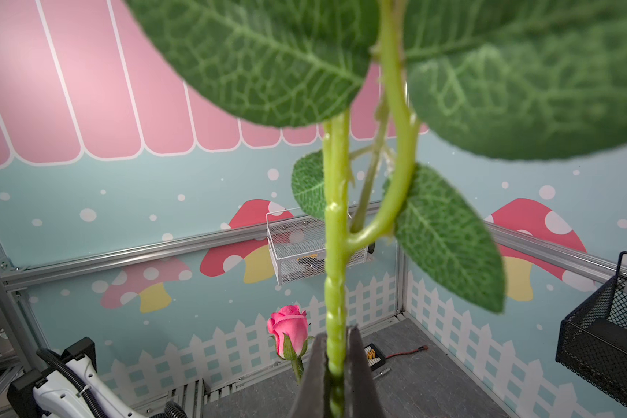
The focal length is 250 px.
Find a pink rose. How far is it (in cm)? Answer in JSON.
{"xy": [289, 321], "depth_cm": 30.4}
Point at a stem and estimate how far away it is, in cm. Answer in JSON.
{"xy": [335, 358], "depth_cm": 7.9}
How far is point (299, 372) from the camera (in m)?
0.321
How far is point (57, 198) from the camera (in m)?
0.507
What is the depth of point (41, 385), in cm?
36.5
